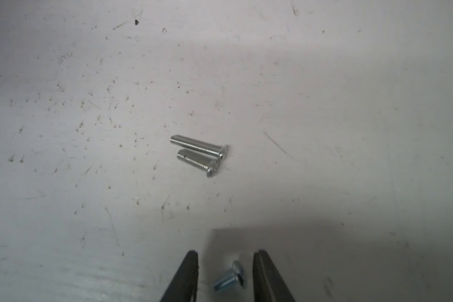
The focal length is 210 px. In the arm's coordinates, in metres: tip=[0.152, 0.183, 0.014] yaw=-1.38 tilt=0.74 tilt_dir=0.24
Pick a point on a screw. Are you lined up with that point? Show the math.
Screw: at (214, 150)
Spot straight below the gripper: (226, 255)
Gap right in the picture ≈ -0.007 m
Gap up in the picture ≈ 0.050 m
Picture right, in the arm's axes = (cos(yaw), sin(yaw)) = (cos(-1.38), sin(-1.38)) = (0.190, -0.982)
Picture up, in the arm's axes = (-sin(yaw), cos(yaw)) = (0.982, 0.190)
Move = gap right · picture right + gap up · picture up = -0.007 · (0.190, -0.982) + 0.050 · (0.982, 0.190) = (0.048, 0.016) m
Target = tip + move = (0.152, 0.183) + (0.048, 0.016) = (0.200, 0.199) m
Length of the move = √(0.048² + 0.016²) = 0.051 m
Lined up (within 0.02 m)? 0.051 ≥ 0.02, so no
